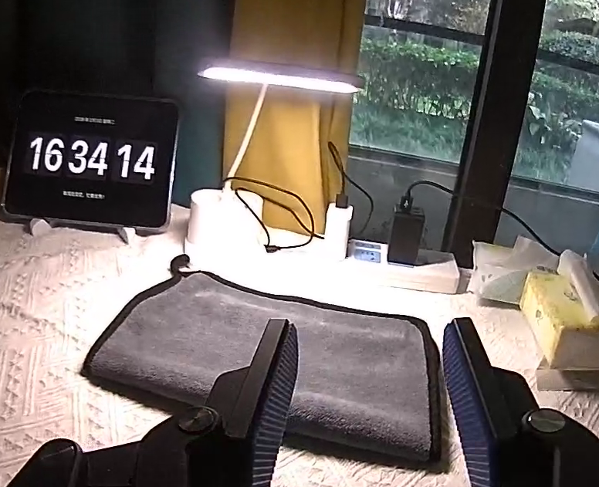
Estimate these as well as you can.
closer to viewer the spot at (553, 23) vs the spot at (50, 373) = spot at (50, 373)
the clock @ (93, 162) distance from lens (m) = 0.605
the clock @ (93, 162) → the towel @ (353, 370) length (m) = 0.440
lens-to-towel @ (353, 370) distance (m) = 0.417
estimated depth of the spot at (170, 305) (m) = 0.471
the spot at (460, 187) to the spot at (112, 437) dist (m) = 0.597
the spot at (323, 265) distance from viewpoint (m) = 0.587
